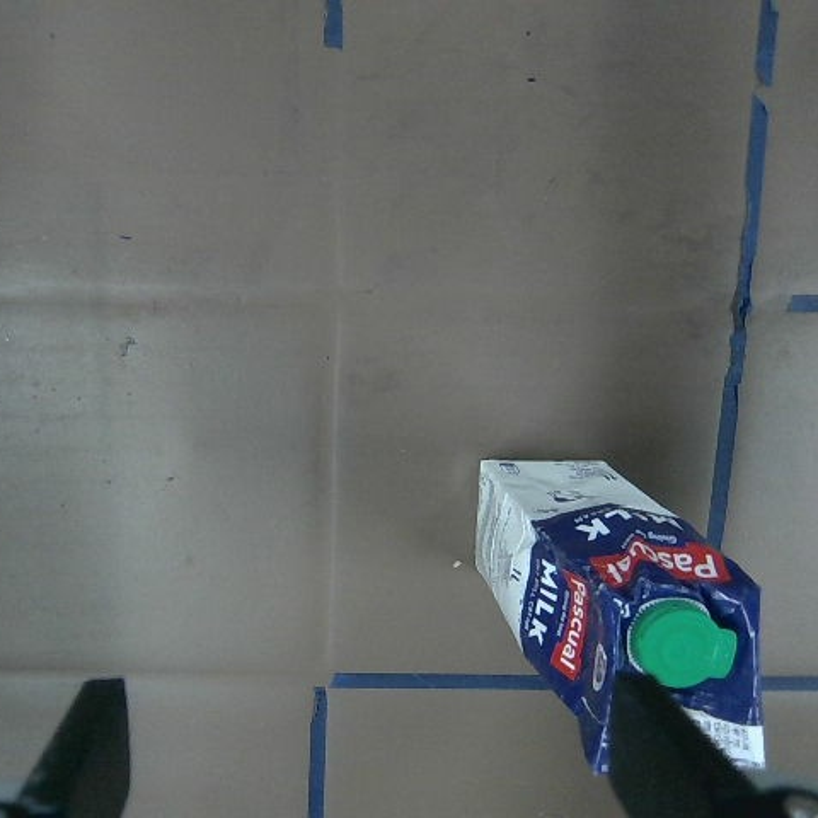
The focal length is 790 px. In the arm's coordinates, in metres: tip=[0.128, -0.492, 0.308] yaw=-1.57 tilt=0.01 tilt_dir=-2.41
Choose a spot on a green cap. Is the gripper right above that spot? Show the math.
Green cap: at (679, 646)
Spot straight below the gripper: (325, 451)
Offset right in the picture: about 0.121 m
Offset up in the picture: about -0.044 m
Picture right, in the arm's axes = (cos(yaw), sin(yaw)) = (cos(-1.57), sin(-1.57)) = (0.001, -1.000)
Picture up, in the arm's axes = (-sin(yaw), cos(yaw)) = (1.000, 0.001)
Move = offset right * picture right + offset up * picture up = 0.121 * (0.001, -1.000) + (-0.044) * (1.000, 0.001) = (-0.044, -0.121) m
New position = tip + move = (0.128, -0.492) + (-0.044, -0.121) = (0.084, -0.613) m
Length of the move = sqrt((-0.044)^2 + (-0.121)^2) = 0.129 m
Lined up (within 0.02 m)? 0.129 >= 0.02, so no
